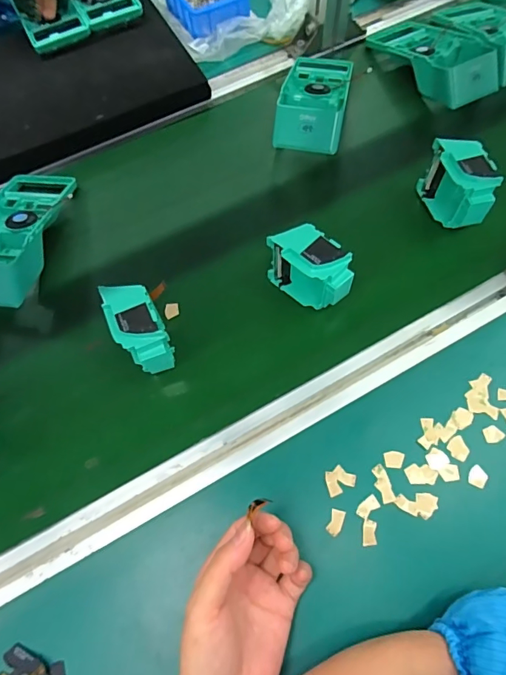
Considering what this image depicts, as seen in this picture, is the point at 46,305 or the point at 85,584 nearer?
the point at 85,584

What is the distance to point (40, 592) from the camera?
35.1cm

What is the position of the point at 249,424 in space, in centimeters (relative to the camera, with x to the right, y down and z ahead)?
(-0.4, 8.1, 40.0)

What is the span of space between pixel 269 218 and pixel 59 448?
32.9 cm

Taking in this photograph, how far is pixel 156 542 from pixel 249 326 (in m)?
0.216

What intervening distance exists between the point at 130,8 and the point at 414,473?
2.290ft

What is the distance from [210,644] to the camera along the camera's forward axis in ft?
0.884

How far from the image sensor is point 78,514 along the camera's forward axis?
37.5cm

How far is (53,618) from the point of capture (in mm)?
344

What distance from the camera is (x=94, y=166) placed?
0.555 m

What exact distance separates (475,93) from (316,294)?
34.4 cm

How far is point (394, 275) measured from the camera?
0.470 meters

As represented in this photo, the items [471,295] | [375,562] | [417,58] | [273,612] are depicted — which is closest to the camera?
[273,612]

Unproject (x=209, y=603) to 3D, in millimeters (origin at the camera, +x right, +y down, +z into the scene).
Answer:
(-28, 171, 278)

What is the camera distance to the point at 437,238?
0.486m

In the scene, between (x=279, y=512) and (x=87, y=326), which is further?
(x=87, y=326)

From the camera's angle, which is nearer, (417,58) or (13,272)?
(13,272)

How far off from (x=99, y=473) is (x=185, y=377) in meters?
0.117

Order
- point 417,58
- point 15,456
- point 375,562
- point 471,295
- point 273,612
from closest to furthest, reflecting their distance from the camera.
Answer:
1. point 273,612
2. point 375,562
3. point 15,456
4. point 471,295
5. point 417,58

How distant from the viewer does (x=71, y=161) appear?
1.829 feet

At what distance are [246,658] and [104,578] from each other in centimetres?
13.5

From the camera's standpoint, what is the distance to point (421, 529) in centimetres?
36.1

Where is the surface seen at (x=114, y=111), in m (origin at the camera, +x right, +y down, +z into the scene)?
(-0.174, -0.282, 0.541)
